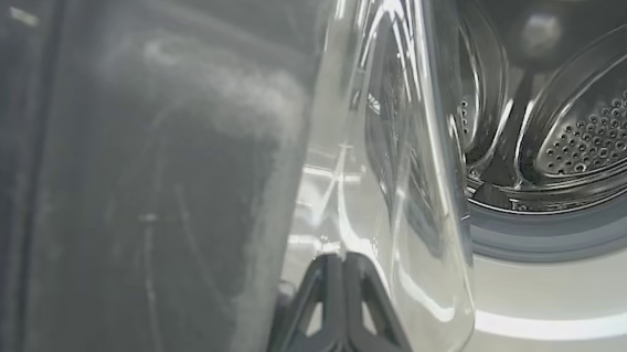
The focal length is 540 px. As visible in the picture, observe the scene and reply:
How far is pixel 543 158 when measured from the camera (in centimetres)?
50.1

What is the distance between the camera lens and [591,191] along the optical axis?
480 millimetres

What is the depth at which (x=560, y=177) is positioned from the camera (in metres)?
0.50

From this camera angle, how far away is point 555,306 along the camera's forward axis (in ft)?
1.68

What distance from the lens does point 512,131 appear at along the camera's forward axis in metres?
0.51

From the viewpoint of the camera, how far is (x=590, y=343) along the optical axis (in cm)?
49.4

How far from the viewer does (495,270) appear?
1.728 ft

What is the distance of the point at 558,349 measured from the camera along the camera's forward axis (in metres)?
0.51
